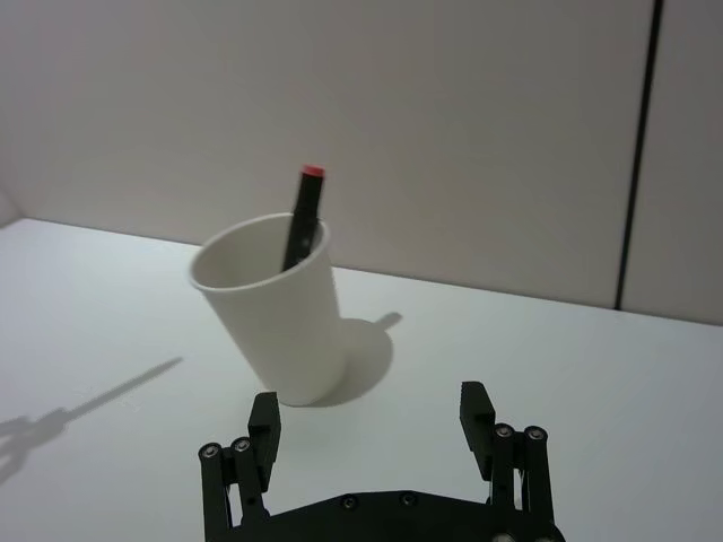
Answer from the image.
> Taking depth into account, what's the distance between the spot at pixel (x=154, y=127) and the spot at pixel (x=379, y=445) (inches)?
15.9 inches
> At what distance from the camera does the spot at pixel (x=630, y=276) appear (inches)?
11.7 inches
> Can you tell how far the spot at pixel (x=634, y=473) is from the camera (inches)?
8.9 inches
> From the camera, how far is the spot at pixel (x=626, y=147) (inches)?
10.0 inches
> What is the distance between the camera and the spot at pixel (x=615, y=465) (inches)?
9.1 inches
> I'd like the distance from the camera to the spot at pixel (x=154, y=127). [inches]
18.7 inches
